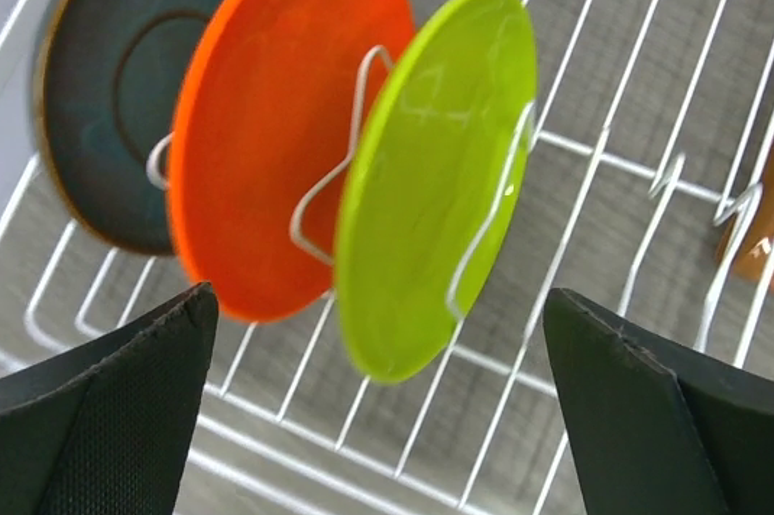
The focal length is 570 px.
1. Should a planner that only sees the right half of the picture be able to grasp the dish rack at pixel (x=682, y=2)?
yes
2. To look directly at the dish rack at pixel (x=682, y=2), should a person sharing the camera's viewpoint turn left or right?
right
